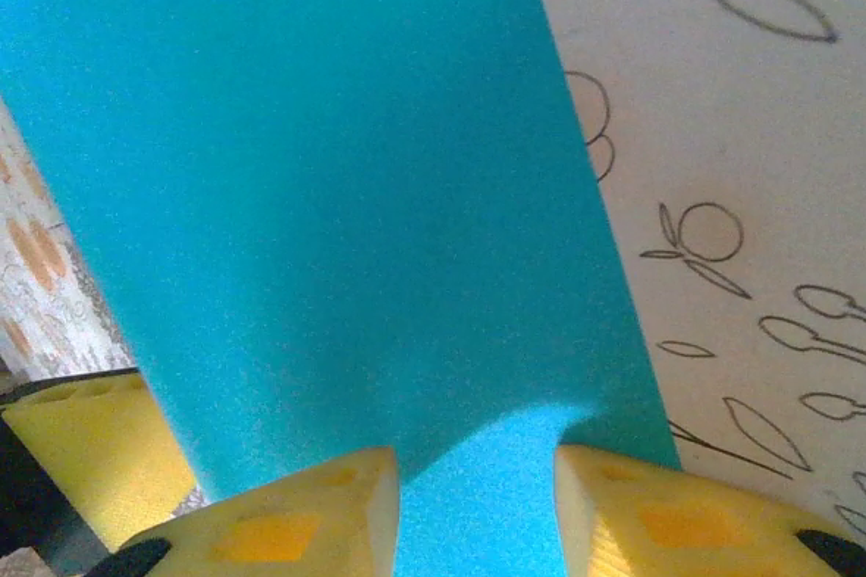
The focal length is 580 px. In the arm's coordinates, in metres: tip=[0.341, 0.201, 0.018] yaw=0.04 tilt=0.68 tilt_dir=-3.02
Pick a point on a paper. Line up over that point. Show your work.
Paper: pixel (758, 40)
Going straight down, the gripper lands at: (481, 472)
Error right in the picture ≈ 0.027 m
Error up in the picture ≈ 0.067 m
Picture right, in the arm's axes = (cos(yaw), sin(yaw)) = (cos(0.04), sin(0.04)) = (0.999, 0.040)
Picture up, in the arm's axes = (-sin(yaw), cos(yaw)) = (-0.040, 0.999)
Move = error right × picture right + error up × picture up = 0.027 × (0.999, 0.040) + 0.067 × (-0.040, 0.999) = (0.024, 0.068) m
New position = tip + move = (0.341, 0.201) + (0.024, 0.068) = (0.365, 0.269) m
Length of the move = √(0.024² + 0.068²) = 0.072 m
Lined up before the move (within 0.02 m)? 0.072 ≥ 0.02, so no
